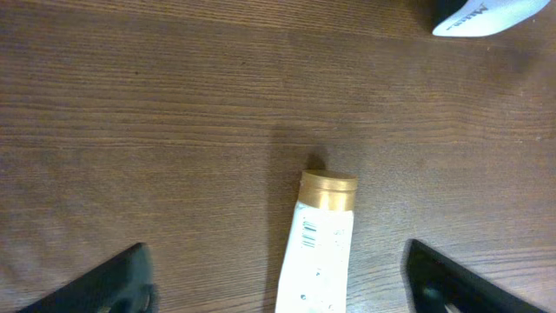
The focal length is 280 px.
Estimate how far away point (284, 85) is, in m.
0.255
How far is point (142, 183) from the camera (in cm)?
23.1
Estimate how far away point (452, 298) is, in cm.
7.0
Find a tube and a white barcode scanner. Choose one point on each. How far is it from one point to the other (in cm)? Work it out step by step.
Tube: pixel (314, 274), depth ≈ 23.8 cm
White barcode scanner: pixel (470, 17), depth ≈ 25.6 cm
Offset across the image ≈ 27.0 cm
Depth offset = 25.6 - 23.8 = 1.8 cm
Total distance = √(offset across the image² + depth offset²) = √(27.0² + 1.8²) = 27.1 cm
